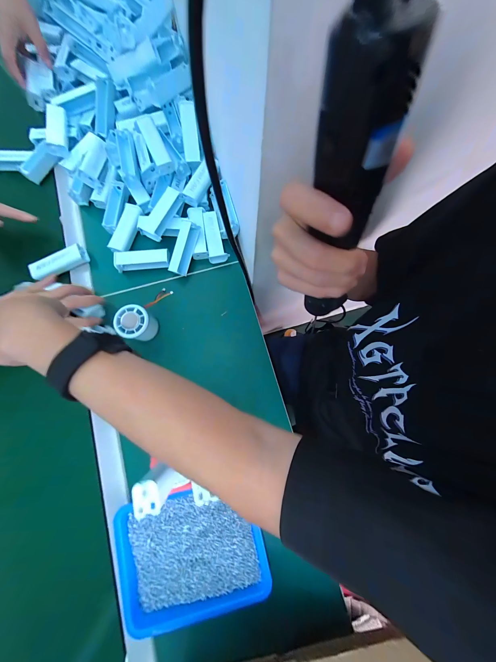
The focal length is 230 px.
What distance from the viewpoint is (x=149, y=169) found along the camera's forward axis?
461 mm

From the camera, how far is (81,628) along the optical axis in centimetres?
64.3

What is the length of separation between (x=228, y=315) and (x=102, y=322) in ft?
0.807

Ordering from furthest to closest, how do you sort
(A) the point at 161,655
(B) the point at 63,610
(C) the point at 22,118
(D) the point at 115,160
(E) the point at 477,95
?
(C) the point at 22,118 → (B) the point at 63,610 → (D) the point at 115,160 → (A) the point at 161,655 → (E) the point at 477,95

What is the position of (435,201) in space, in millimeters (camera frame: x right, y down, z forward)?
(238, -165, 289)

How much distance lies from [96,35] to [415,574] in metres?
0.968

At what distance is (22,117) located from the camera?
1006 millimetres

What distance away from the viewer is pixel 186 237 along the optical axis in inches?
17.07

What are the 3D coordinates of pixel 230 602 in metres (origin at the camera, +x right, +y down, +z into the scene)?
(-0.027, 0.407, 0.341)

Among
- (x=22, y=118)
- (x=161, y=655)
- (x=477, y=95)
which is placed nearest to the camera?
(x=477, y=95)

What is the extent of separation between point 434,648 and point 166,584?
411 mm

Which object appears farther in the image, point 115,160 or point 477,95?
point 115,160

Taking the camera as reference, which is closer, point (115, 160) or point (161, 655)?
point (161, 655)

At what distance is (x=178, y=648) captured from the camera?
0.365 m

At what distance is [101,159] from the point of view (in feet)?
1.508

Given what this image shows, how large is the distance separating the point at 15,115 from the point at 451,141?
63.15 inches

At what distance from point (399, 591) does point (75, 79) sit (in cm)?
97.4

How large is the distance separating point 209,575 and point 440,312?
49.5 centimetres

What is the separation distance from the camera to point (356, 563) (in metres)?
0.133

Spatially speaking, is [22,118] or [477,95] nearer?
[477,95]

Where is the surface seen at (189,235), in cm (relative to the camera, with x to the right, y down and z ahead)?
(-11.4, -18.4, 44.1)

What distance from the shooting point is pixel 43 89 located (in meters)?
0.541

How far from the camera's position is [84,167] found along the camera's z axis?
44.2 cm
